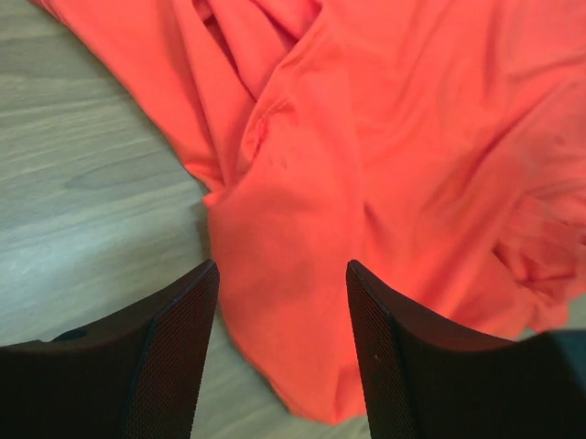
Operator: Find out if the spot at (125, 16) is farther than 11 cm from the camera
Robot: yes
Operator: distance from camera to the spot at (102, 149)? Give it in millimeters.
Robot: It's roughly 195 mm from the lens.
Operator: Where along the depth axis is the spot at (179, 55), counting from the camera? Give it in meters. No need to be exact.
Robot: About 0.21 m from the camera.
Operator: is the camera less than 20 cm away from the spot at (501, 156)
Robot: no
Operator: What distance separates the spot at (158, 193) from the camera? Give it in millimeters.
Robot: That's 205 mm.
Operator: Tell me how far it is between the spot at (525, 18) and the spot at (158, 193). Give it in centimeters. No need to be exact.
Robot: Around 38 cm, point to point.
